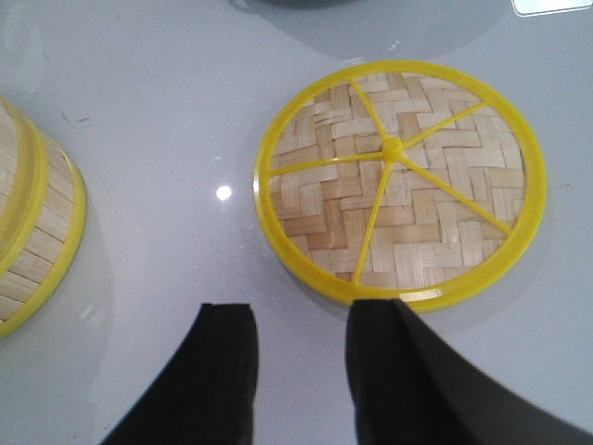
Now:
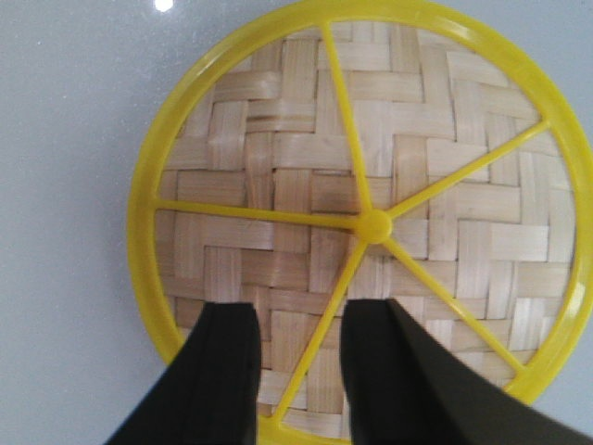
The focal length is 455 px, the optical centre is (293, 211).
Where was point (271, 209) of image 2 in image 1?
[334, 157]
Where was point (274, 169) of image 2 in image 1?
[333, 139]
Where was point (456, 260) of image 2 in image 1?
[446, 168]
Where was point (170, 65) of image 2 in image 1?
[267, 118]
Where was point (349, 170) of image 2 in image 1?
[375, 132]
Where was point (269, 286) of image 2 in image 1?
[339, 198]
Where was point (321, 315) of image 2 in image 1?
[371, 207]
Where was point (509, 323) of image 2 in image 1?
[491, 203]
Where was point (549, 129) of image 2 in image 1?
[489, 105]
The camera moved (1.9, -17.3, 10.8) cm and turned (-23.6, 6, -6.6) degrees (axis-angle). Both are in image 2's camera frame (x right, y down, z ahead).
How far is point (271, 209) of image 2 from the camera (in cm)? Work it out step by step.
In image 1: (334, 157)
Lens distortion: small
Corrected for the turn = (334, 157) rotated by (23.6, -6, 6.6) degrees = (307, -51)
Disparity in y = -51 − 209 = -260 px
Pixels from centre = -51 − 211 = -262 px
Depth = (focal length × move down − pixels from centre × move ahead) / disparity = (455 × (-17.3) − (-262) × 10.8) / (-260) = (-7871.5 − (-2829.6)) / (-260) = -5041.9 / (-260) = 19.4 cm
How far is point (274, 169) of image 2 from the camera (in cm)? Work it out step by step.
In image 1: (333, 139)
Lens distortion: small
Corrected for the turn = (333, 139) rotated by (23.6, -6, 6.6) degrees = (309, -75)
Disparity in y = -75 − 169 = -244 px
Pixels from centre = -75 − 211 = -286 px
Depth = (focal length × move down − pixels from centre × move ahead) / disparity = (455 × (-17.3) − (-286) × 10.8) / (-244) = (-7871.5 − (-3088.8)) / (-244) = -4782.7 / (-244) = 19.6 cm
